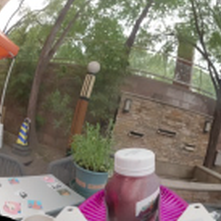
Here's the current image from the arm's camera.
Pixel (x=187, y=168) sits 2886 millimeters from the camera.
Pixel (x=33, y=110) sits 2805 millimeters from the camera.
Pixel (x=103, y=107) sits 2834 millimeters from the camera.
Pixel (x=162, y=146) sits 2993 millimeters from the camera.
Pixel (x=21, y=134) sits 2434 millimeters from the camera.
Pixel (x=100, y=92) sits 2845 millimeters from the camera.
